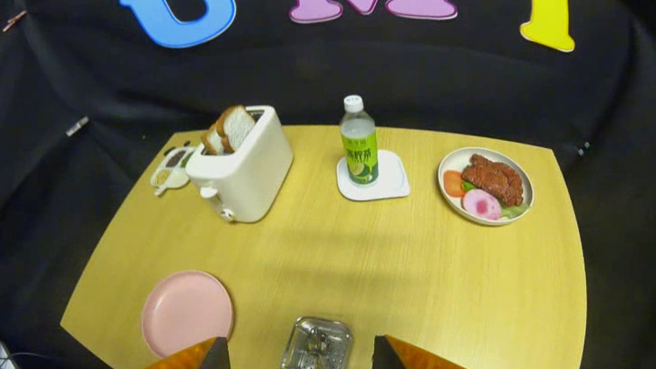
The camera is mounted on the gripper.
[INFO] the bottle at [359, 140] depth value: 0.491 metres
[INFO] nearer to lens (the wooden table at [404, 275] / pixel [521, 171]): The wooden table at [404, 275]
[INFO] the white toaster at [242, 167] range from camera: 0.489 metres
